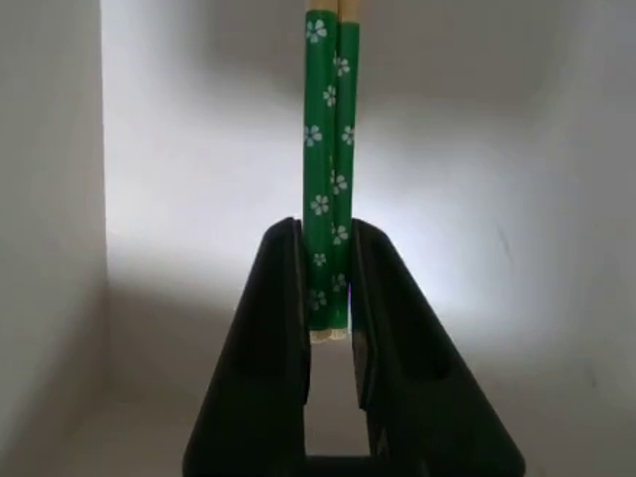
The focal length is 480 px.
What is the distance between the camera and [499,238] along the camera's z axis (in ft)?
0.57

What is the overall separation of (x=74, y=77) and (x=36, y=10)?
2.5 centimetres

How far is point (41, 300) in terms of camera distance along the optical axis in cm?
16.0

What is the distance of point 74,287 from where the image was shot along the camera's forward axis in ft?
0.59

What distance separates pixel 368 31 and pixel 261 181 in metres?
0.06

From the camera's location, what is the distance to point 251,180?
0.17 metres

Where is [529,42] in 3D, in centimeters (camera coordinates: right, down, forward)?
(6.3, -5.9, 14.6)

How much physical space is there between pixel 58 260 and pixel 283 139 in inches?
3.60

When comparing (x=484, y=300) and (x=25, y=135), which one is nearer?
(x=25, y=135)

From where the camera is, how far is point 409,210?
0.17m

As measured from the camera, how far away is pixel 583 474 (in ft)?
0.72

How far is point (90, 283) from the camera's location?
0.19 metres

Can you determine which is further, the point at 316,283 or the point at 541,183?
the point at 541,183

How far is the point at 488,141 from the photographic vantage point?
0.16 m

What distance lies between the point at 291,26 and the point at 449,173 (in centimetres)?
7.1

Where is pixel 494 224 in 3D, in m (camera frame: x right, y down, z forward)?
(0.063, -0.005, 0.173)

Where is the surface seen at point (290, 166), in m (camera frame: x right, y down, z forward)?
(-0.010, -0.026, 0.172)

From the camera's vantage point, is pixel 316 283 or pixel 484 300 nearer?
pixel 316 283

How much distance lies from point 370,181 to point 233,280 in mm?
70

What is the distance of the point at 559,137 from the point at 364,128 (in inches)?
2.46

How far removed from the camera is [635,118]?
0.15 meters
